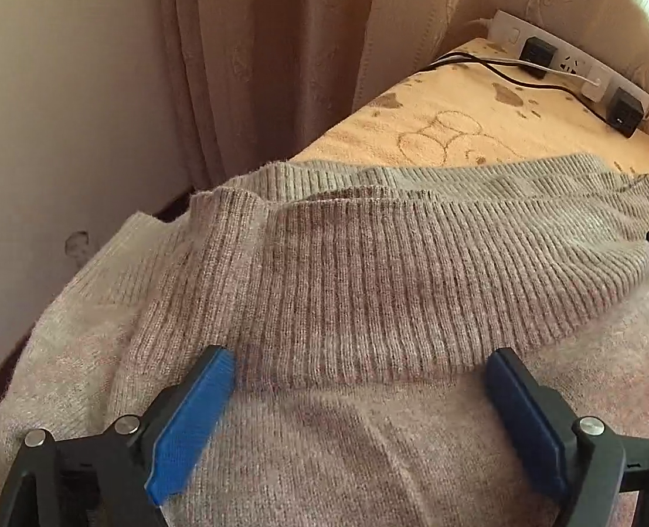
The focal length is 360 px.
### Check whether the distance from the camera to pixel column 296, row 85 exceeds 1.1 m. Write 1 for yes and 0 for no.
0

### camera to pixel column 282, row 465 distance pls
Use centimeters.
Roughly 9.1 cm.

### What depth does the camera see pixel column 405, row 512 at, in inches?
3.1 in from the camera.

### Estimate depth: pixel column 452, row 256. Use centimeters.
12.7 cm or so.

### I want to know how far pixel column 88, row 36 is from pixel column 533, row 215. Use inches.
Close to 29.9 in.

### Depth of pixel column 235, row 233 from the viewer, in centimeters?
12.9 cm or so.

